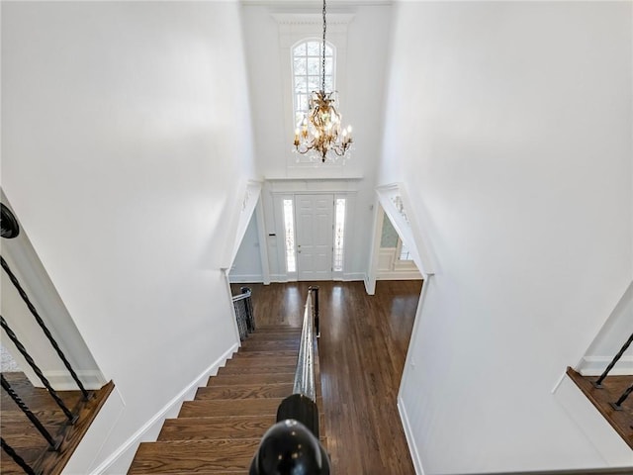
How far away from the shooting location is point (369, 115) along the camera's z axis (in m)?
4.89

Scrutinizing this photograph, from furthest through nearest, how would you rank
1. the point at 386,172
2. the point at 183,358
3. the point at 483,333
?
the point at 386,172 → the point at 183,358 → the point at 483,333

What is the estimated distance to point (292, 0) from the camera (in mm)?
4031

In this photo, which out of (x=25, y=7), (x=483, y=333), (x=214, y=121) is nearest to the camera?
(x=25, y=7)

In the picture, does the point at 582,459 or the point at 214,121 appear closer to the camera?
the point at 582,459

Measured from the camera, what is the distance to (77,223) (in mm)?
1135

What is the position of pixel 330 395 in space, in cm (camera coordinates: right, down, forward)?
(19, 213, 379)

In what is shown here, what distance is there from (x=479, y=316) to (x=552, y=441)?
734 mm

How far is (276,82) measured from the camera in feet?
15.1

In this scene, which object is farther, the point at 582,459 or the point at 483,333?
the point at 483,333

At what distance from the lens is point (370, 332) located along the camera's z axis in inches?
193

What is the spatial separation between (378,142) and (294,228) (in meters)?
2.34

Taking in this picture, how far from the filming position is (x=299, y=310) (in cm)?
551

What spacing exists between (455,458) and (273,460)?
7.94 feet

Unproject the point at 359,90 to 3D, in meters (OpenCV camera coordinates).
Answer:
(0.72, -2.45, 4.70)

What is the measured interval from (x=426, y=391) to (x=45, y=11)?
3.55 m

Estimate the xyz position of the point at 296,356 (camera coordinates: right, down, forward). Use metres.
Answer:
(-0.24, 1.44, 3.39)

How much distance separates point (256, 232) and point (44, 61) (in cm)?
489

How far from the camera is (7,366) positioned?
1.42 m

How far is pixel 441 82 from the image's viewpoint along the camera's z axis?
8.20ft

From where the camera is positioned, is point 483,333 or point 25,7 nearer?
point 25,7

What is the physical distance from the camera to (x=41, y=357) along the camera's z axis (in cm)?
121

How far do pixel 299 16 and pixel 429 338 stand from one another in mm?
4697
